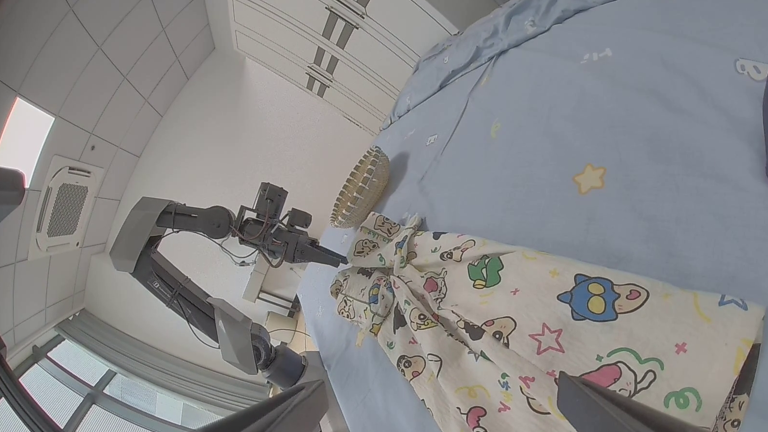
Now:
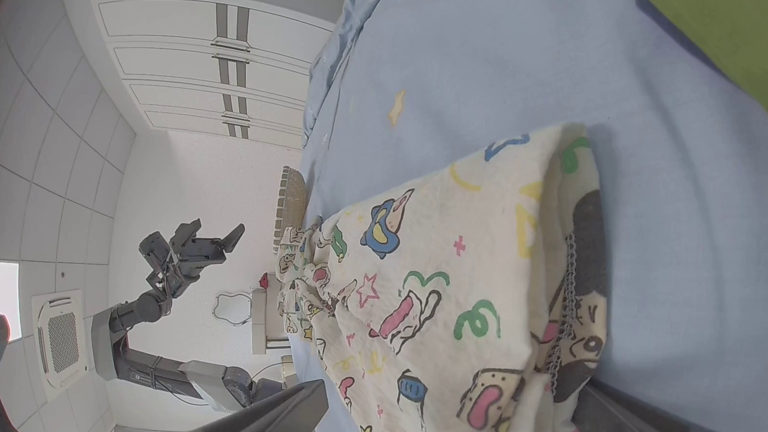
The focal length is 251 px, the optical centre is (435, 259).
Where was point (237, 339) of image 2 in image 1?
[233, 278]
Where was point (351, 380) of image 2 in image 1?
[482, 410]
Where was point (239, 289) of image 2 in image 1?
hidden
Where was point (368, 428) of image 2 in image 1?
out of view
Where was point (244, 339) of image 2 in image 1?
[240, 281]
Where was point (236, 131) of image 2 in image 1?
[314, 87]
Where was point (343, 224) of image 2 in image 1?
[514, 262]
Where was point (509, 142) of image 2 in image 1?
[734, 302]
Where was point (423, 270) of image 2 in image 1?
[640, 351]
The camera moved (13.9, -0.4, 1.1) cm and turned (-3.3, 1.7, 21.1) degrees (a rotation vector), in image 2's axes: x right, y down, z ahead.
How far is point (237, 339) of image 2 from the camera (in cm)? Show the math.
In image 1: (233, 278)
Lens distortion: too large to triangulate
Depth by eye ≈ 265.9 cm
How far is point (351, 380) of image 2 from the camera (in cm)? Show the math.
In image 1: (482, 410)
Lens distortion: too large to triangulate
Depth by eye ≈ 18.2 cm
